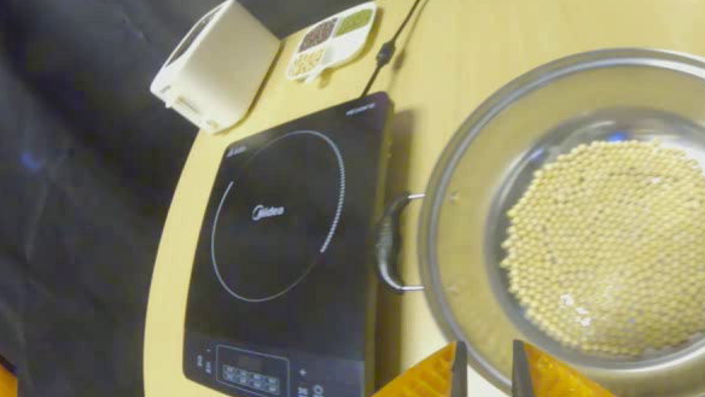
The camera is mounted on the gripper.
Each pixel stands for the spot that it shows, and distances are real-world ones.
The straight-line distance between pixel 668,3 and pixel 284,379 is 0.600 m.
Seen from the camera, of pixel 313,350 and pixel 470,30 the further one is pixel 470,30.
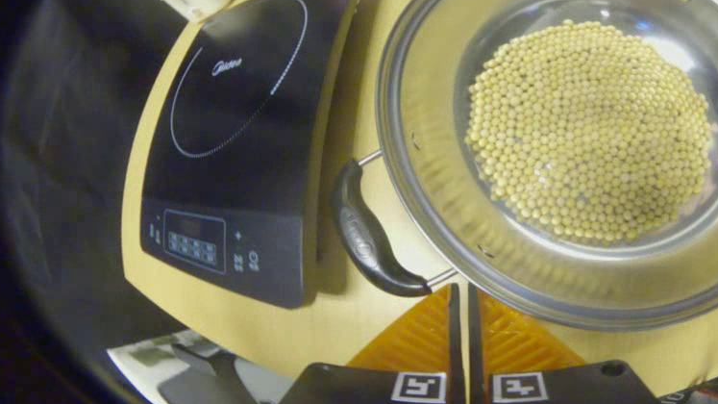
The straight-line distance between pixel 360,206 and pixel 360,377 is 0.157 m.
